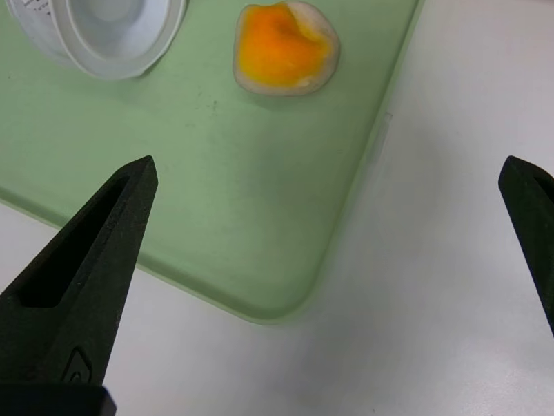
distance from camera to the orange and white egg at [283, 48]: 24.3 cm
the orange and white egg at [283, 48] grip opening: 6.0 cm
